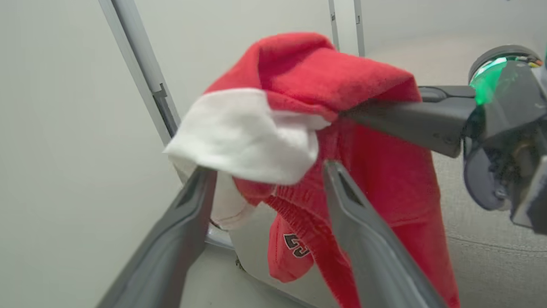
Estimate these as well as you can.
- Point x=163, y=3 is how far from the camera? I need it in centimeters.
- 65.3 centimeters.
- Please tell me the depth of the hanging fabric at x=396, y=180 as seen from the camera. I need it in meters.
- 0.167 meters.
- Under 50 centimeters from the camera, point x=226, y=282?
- No.
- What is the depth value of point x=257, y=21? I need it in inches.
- 37.0 inches.
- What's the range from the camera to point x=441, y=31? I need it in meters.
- 1.112 meters.
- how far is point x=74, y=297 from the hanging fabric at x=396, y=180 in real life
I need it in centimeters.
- 66.5 centimeters.
